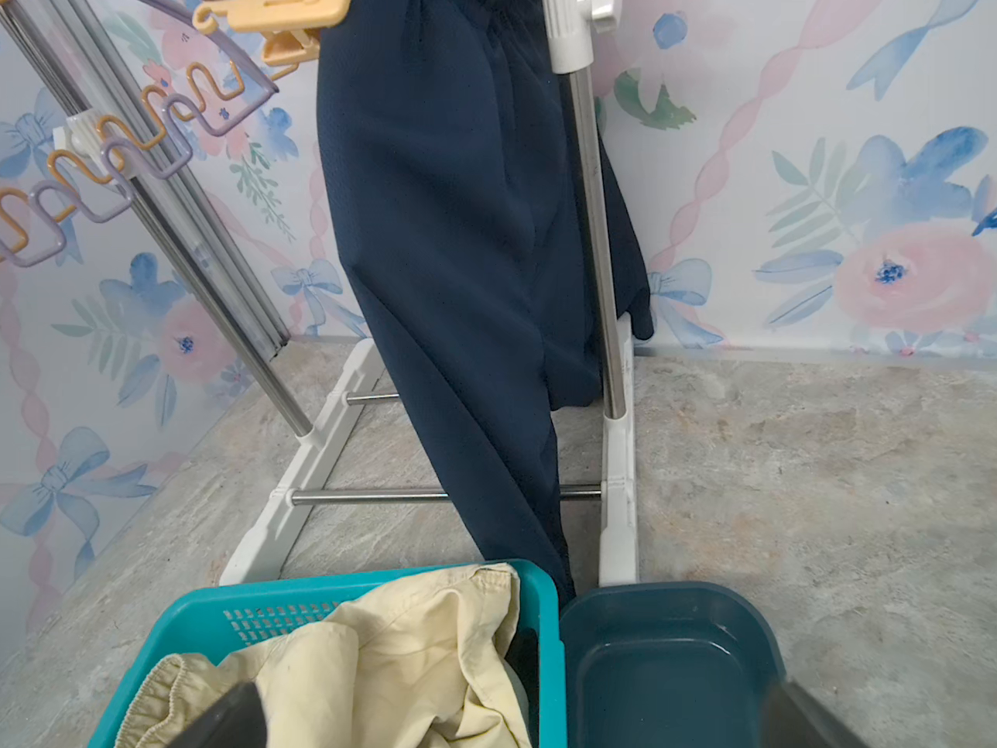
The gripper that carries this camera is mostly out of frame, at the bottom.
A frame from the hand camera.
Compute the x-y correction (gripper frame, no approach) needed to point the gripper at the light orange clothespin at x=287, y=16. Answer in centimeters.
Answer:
left by 9.8 and up by 12.8
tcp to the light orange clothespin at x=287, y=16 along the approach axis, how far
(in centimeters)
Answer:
19.0
